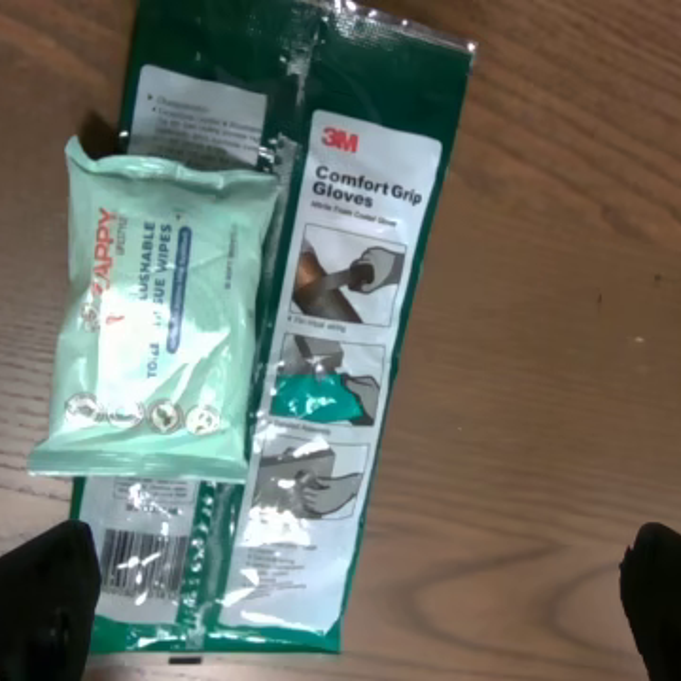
(1) From the camera's view, the space between the light green wipes pack @ (x=169, y=220) and the long dark green glove pack @ (x=303, y=91) lies on which side of the long dark green glove pack @ (x=303, y=91), left or right?
Solution: Left.
(2) Which of the two gets the smaller horizontal pixel coordinate, the long dark green glove pack @ (x=303, y=91) or the light green wipes pack @ (x=169, y=220)?
Solution: The light green wipes pack.
